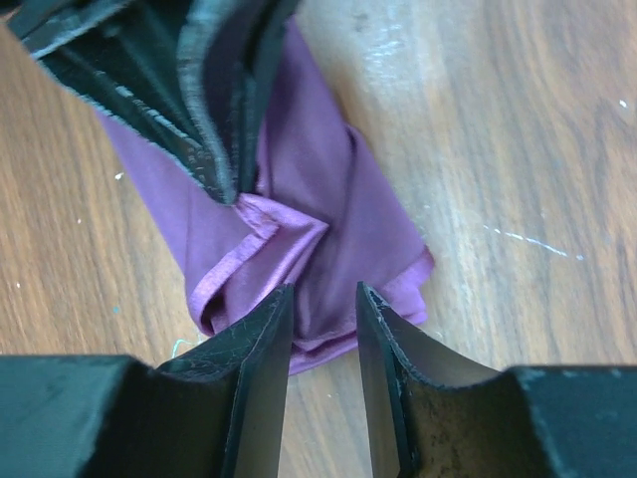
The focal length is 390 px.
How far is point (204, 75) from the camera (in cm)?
8.7
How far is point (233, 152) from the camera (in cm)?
13.3
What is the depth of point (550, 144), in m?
0.166
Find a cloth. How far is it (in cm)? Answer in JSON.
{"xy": [323, 226], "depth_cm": 16.1}
